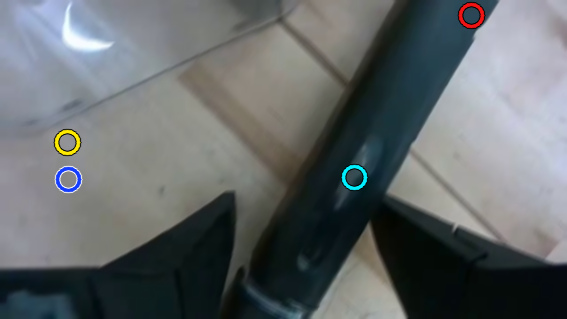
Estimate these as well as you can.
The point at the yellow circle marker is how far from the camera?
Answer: 104 mm
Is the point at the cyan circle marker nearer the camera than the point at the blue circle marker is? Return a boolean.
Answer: True
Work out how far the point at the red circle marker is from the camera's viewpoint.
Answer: 86 mm
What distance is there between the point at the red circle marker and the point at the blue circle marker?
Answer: 145 mm
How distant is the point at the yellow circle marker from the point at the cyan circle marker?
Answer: 102 mm
